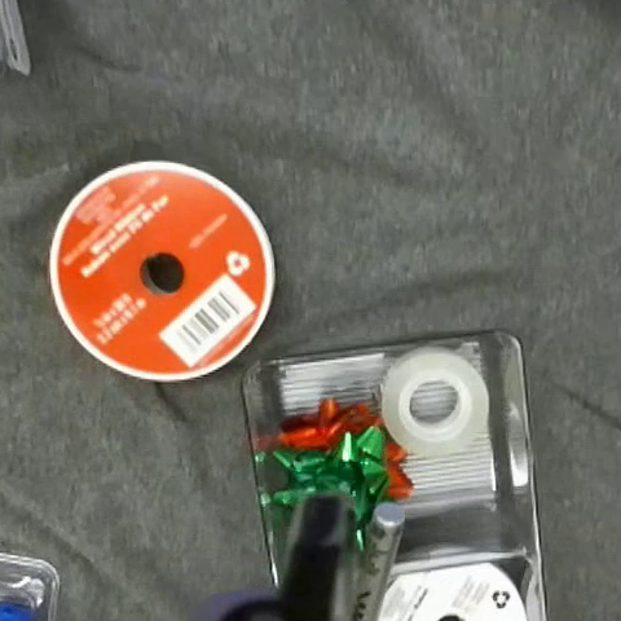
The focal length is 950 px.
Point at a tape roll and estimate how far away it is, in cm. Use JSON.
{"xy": [430, 371], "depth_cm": 47.0}
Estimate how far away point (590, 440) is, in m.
0.501
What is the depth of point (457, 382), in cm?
47.3
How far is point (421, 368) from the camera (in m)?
0.470
